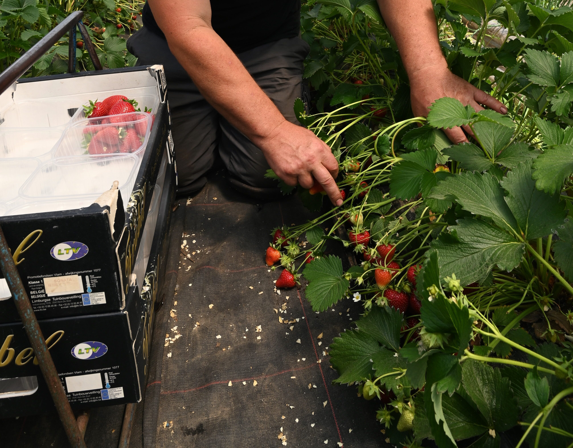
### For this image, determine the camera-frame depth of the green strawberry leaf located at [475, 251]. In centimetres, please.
75.6 cm, roughly.

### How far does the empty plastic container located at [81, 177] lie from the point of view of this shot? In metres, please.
Approximately 1.016 m.

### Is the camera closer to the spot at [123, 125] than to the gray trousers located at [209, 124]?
Yes.

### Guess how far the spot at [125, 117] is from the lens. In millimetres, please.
About 1152 mm.

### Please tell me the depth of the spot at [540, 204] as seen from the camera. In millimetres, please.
It's roughly 751 mm from the lens.

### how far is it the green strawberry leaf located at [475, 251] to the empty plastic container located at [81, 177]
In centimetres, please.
Estimated: 63.0 cm.

